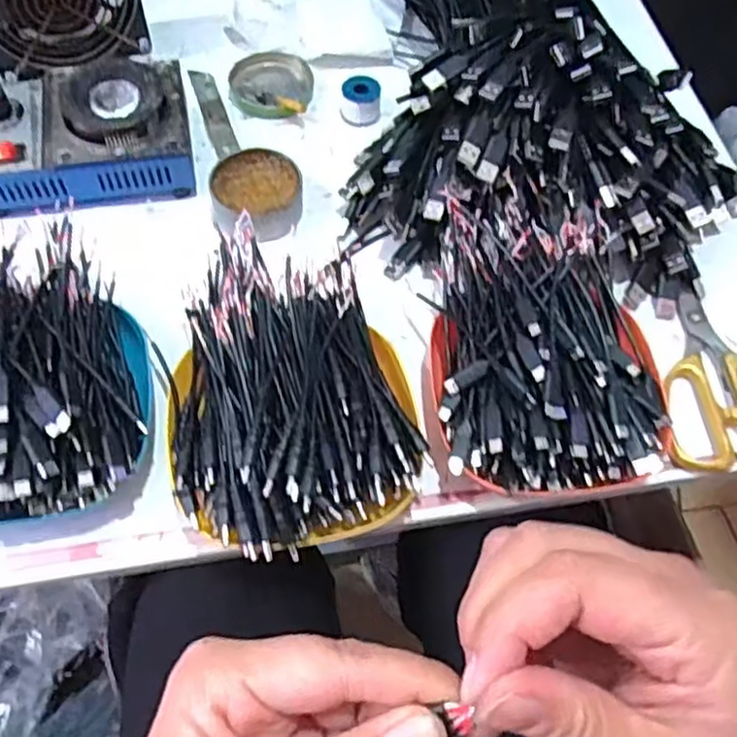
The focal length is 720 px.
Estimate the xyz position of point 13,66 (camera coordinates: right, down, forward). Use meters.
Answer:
(-0.277, -0.235, 0.560)

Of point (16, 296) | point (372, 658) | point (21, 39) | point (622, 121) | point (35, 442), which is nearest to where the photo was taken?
point (372, 658)

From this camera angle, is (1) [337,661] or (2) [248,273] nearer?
(1) [337,661]

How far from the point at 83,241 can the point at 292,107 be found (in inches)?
7.99

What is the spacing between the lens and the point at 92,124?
1.598ft

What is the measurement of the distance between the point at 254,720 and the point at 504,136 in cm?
38.2

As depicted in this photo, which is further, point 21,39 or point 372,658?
point 21,39

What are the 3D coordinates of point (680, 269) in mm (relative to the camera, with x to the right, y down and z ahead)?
(210, -67, 485)

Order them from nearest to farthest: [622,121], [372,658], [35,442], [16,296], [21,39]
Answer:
[372,658] → [35,442] → [16,296] → [622,121] → [21,39]

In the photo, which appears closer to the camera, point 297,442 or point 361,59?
point 297,442

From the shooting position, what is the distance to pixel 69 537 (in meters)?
0.399

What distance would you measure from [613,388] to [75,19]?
0.475 m

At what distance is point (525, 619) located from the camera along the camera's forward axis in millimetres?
190

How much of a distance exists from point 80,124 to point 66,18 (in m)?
0.118

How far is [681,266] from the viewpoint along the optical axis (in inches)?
19.04

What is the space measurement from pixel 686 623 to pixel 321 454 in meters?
0.212

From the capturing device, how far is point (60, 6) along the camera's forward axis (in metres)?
0.533

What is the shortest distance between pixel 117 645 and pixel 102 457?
13.7 centimetres

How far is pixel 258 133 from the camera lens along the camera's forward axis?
0.558 m

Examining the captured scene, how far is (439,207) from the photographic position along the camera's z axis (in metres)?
0.474

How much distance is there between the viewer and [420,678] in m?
0.200

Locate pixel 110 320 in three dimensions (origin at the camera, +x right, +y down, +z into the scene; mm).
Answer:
(-157, -29, 437)

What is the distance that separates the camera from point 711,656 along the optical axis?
0.617ft
